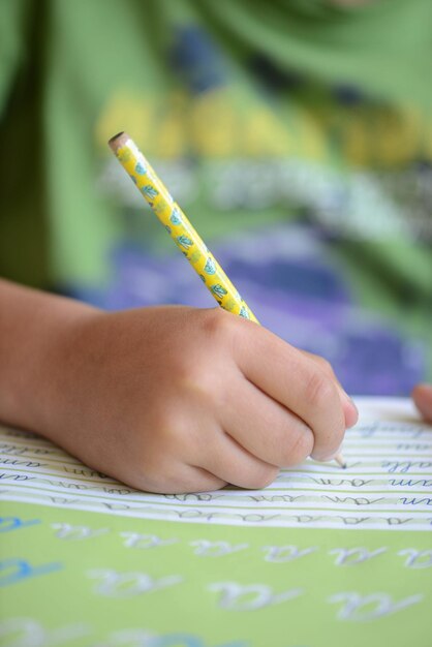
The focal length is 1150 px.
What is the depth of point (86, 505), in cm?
40.0
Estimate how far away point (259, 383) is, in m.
0.408
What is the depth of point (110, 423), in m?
0.419
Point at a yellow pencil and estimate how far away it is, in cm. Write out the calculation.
Pixel: (180, 228)
Edges: (115, 135), (344, 464)
Apparent span = √((344 - 115)² + (464 - 135)²) = 401 px
Actual span ≈ 14.5 cm
Depth = focal length × actual span / apparent span = 1150 × 14.5 / 401 = 41.6 cm
